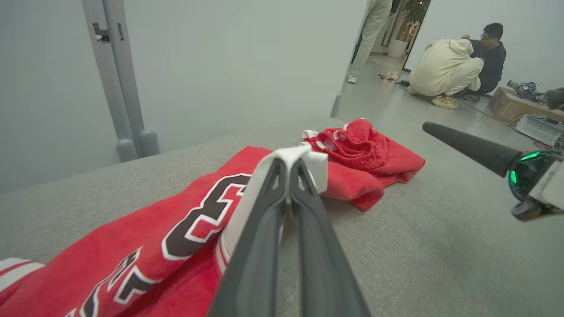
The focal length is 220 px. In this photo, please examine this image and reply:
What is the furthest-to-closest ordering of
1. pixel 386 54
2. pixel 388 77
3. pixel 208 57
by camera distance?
pixel 386 54 → pixel 388 77 → pixel 208 57

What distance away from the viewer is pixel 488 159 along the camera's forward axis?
6.86 inches

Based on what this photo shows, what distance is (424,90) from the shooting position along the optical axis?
2.077m

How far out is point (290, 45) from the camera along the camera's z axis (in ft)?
2.503

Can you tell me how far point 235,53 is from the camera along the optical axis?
0.636 m

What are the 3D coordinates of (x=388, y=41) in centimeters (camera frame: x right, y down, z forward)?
(207.0, -207.7, 407.1)

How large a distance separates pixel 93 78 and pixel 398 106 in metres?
2.146

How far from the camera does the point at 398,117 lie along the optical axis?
173.4cm

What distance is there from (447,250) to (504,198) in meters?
0.241

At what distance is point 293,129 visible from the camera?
455 millimetres

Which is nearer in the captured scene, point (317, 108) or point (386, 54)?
point (317, 108)

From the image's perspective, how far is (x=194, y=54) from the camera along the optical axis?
559 millimetres

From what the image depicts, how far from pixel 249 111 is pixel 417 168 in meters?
0.583

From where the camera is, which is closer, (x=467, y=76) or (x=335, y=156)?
(x=335, y=156)

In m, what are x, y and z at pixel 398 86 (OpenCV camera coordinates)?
(1.455, -0.782, 2.627)

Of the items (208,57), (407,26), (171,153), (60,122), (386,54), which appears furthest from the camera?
(386,54)

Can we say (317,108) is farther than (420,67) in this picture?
No

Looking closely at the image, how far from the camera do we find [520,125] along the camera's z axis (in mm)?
2010

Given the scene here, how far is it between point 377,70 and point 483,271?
3.570 metres

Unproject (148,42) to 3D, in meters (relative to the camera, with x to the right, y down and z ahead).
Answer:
(-0.298, -0.244, 0.480)

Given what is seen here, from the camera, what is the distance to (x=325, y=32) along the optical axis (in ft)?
2.792

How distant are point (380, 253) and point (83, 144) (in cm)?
62.1

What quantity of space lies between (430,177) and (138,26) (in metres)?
0.655
